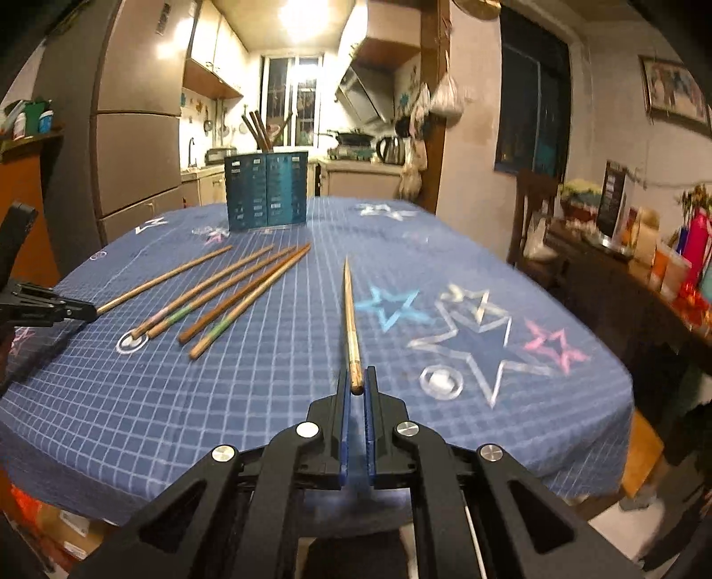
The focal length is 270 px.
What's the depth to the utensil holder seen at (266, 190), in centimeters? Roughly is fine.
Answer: Estimated at 42 cm.
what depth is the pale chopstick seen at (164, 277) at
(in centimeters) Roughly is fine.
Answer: 28 cm.
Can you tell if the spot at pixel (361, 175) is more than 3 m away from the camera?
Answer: No
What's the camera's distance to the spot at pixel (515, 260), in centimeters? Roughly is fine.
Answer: Roughly 157 cm.
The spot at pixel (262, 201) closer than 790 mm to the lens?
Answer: Yes
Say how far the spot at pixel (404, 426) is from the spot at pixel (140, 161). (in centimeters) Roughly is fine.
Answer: ~113 cm
